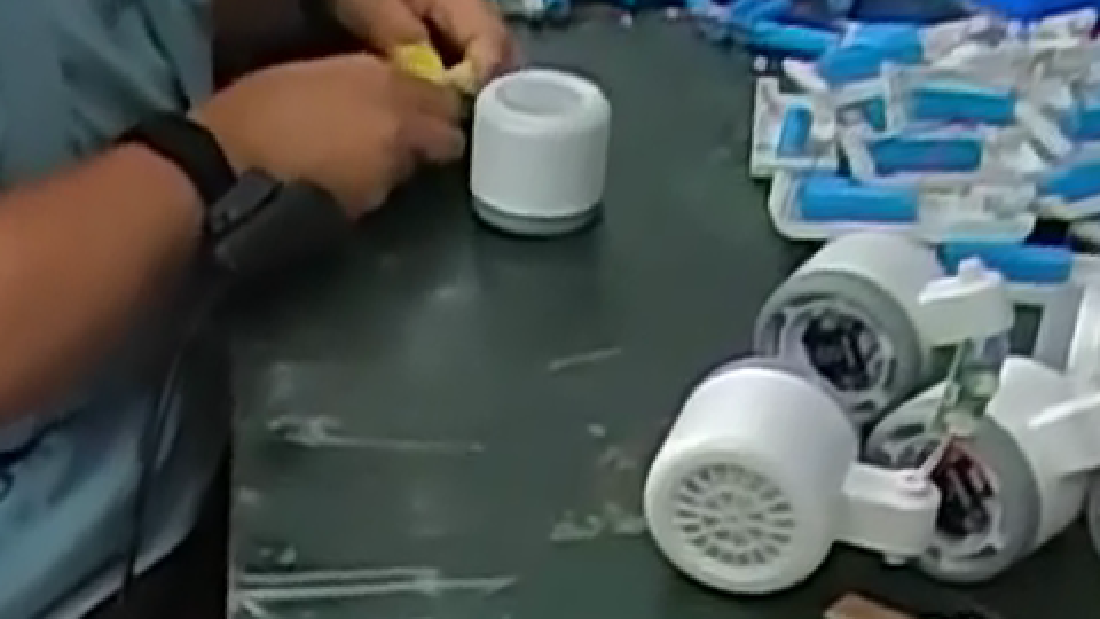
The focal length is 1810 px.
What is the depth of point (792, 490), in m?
0.535
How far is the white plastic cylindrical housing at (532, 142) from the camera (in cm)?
79.9
